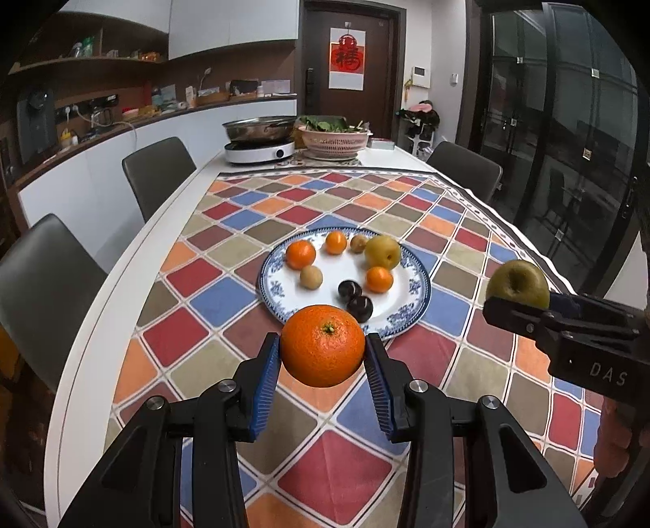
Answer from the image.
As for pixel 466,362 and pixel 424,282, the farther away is pixel 424,282.
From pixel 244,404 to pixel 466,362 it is 247 mm.
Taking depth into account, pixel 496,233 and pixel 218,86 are 2218 mm apart.
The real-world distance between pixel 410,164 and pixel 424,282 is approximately 695 mm.
